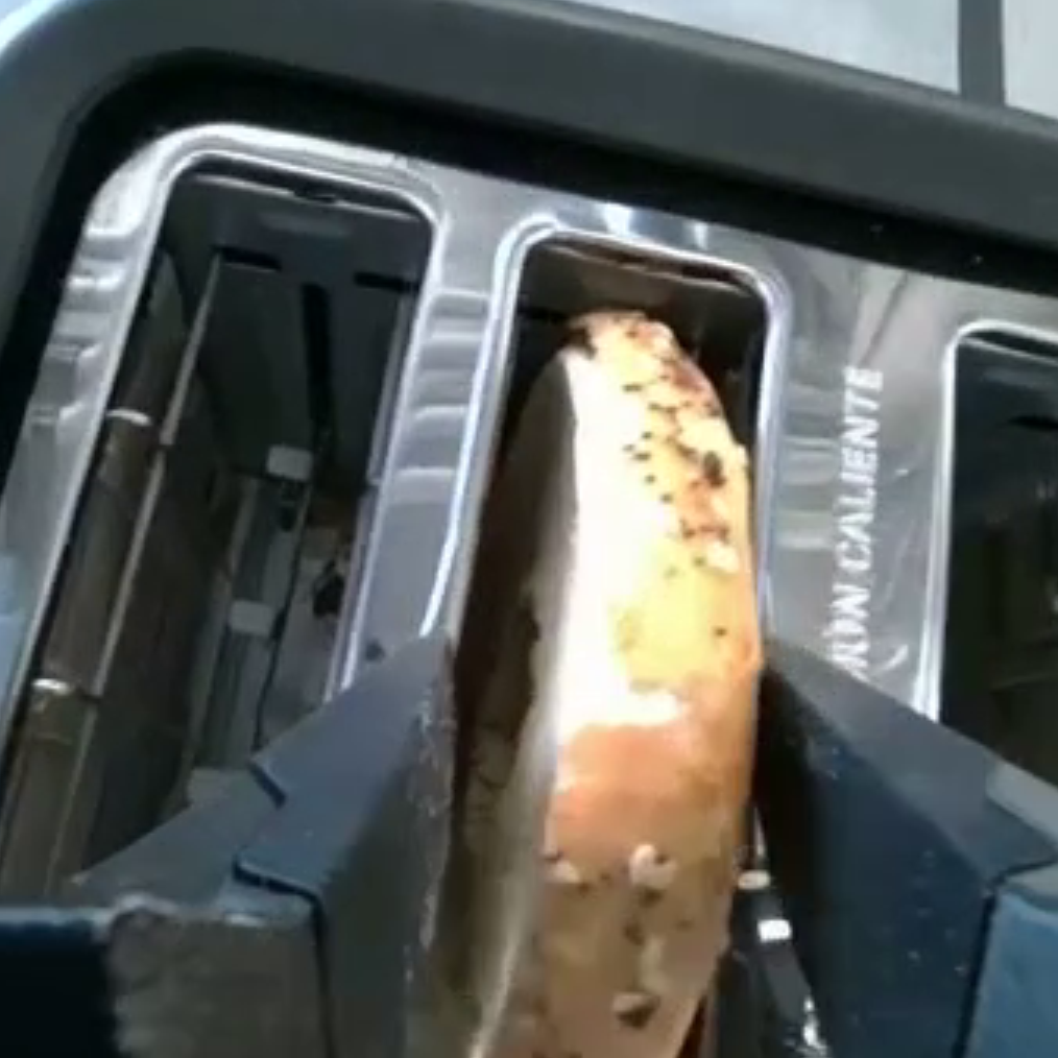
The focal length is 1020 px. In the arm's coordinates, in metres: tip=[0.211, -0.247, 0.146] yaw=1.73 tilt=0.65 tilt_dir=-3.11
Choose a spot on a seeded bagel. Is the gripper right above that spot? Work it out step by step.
Seeded bagel: at (633, 618)
Going straight down, the gripper lands at: (601, 686)
Offset right in the picture ≈ 0.000 m
Offset up in the picture ≈ 0.004 m
Picture right, in the arm's axes = (cos(yaw), sin(yaw)) = (cos(1.73), sin(1.73)) = (-0.159, 0.987)
Picture up, in the arm's axes = (-sin(yaw), cos(yaw)) = (-0.987, -0.159)
Move = offset right × picture right + offset up × picture up = 0.000 × (-0.159, 0.987) + 0.004 × (-0.987, -0.159) = (-0.004, -0.001) m
Target = tip + move = (0.211, -0.247) + (-0.004, -0.001) = (0.207, -0.248) m
Length of the move = √((-0.004)² + (-0.001)²) = 0.004 m
Lined up (within 0.02 m)? 0.004 < 0.02, so yes
